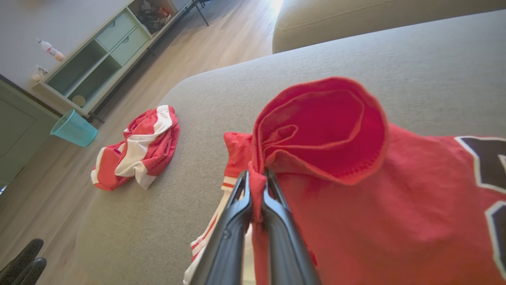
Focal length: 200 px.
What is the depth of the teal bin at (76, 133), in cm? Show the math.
Real size ≈ 29.2 cm
Edge pixels: (59, 119), (88, 144)
Size in pixels = sqrt((88 - 59)^2 + (144 - 119)^2) = 38 px
Distance from the camera = focal length * real size / size in pixels = 200 * 29.2 / 38 = 153.7 cm
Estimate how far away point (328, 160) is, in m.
0.12
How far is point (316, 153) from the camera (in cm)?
12.5
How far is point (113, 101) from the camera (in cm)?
198.7
